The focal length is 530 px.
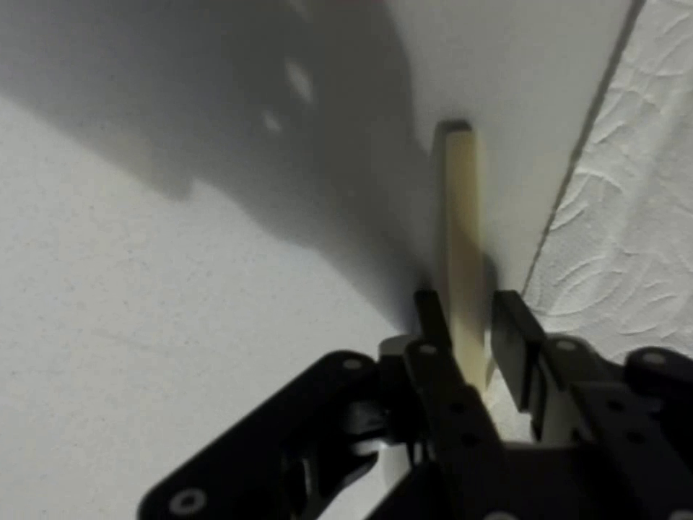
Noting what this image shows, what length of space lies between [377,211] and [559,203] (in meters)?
0.06

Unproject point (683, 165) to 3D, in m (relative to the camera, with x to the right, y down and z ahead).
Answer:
(0.105, -0.029, 0.159)

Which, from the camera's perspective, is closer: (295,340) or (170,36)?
(170,36)

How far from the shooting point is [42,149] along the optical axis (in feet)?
0.50

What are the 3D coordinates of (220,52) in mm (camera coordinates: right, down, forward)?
(-34, -57, 147)

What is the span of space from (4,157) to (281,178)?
0.08m

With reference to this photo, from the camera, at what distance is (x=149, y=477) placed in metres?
0.18

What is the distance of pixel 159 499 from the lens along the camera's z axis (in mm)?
83

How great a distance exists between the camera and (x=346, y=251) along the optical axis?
0.16 meters

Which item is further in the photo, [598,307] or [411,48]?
[598,307]

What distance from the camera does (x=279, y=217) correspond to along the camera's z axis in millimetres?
160

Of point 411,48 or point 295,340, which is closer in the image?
point 411,48

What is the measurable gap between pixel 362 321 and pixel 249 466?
8.5 cm

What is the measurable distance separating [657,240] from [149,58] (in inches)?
6.38

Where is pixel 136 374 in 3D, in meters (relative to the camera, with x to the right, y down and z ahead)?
(-0.066, 0.036, 0.172)

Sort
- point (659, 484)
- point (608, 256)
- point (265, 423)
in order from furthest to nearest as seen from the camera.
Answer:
point (608, 256) > point (265, 423) > point (659, 484)

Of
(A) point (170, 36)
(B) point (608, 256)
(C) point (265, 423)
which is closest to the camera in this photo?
(C) point (265, 423)

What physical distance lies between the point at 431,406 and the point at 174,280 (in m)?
0.10

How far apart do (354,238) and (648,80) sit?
0.10 m

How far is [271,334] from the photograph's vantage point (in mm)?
170

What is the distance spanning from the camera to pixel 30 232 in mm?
158

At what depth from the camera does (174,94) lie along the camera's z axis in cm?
15.0

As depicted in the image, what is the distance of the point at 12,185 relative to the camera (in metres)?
0.15
